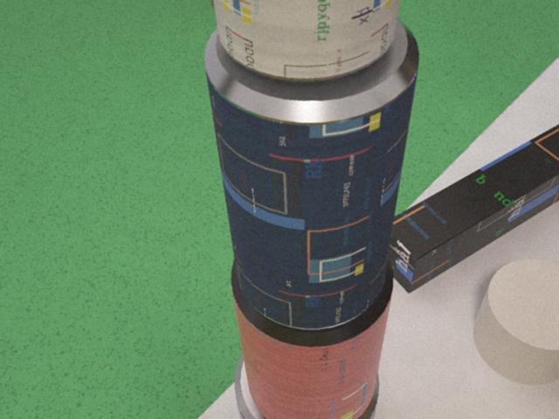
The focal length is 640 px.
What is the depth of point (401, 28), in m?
0.20
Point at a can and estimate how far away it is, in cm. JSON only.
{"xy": [312, 181], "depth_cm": 19.3}
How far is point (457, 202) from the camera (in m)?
0.44
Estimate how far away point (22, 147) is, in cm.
160.8
